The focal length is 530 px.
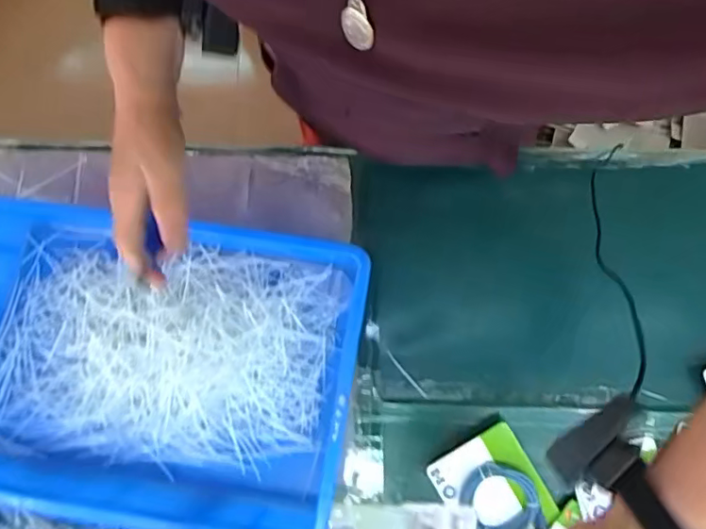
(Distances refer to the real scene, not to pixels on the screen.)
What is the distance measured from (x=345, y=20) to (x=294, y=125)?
1299 millimetres

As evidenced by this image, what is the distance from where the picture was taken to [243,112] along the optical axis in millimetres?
1416

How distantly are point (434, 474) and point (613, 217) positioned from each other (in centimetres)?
42.5

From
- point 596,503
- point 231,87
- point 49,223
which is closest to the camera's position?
point 596,503

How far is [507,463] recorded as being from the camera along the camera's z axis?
58.6 centimetres

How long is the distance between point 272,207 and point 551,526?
46.1 centimetres

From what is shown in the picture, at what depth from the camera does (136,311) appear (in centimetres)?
60.9

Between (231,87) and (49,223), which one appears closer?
(49,223)

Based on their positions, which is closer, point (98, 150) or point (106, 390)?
point (106, 390)

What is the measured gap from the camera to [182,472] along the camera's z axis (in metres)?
0.60

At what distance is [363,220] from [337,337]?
0.454 feet

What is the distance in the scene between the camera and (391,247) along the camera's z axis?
63.8 centimetres

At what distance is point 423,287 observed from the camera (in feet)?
2.13

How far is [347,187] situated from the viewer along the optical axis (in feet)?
2.07

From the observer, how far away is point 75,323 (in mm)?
624

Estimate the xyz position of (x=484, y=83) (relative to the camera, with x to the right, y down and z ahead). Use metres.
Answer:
(0.063, -0.087, 0.239)

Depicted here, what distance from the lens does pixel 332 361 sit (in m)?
0.60

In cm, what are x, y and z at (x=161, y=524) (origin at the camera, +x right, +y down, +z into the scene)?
(-17.9, 24.2, 55.0)

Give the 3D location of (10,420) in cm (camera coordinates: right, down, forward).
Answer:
(-37.3, 16.5, 63.4)

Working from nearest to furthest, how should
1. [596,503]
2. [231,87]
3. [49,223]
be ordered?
[596,503] → [49,223] → [231,87]

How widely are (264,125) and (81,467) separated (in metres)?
1.04

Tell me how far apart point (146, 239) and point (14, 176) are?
0.37 meters
